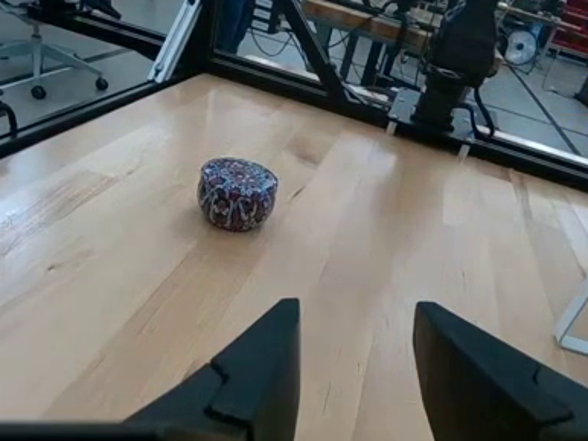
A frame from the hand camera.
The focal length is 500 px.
Compute the distance along the gripper's forward axis from the finger tips to the purple patterned disc.
[A] 47.5cm [B] 26.6cm
B
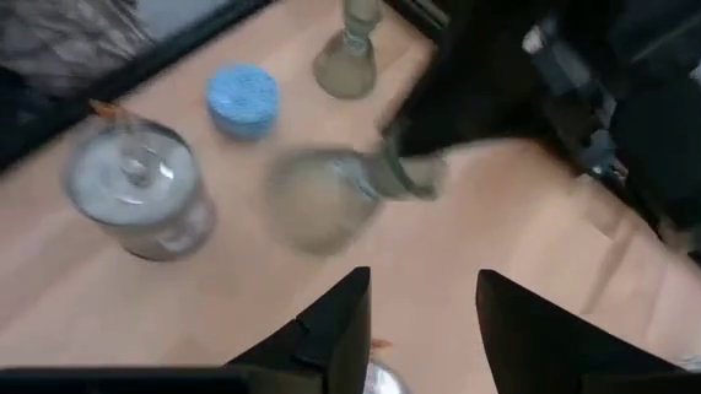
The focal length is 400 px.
Compute the distance along the gripper's forward axis from the finger tips to the steel can at column 135, row 188.
[A] 24.2cm [B] 14.3cm
B
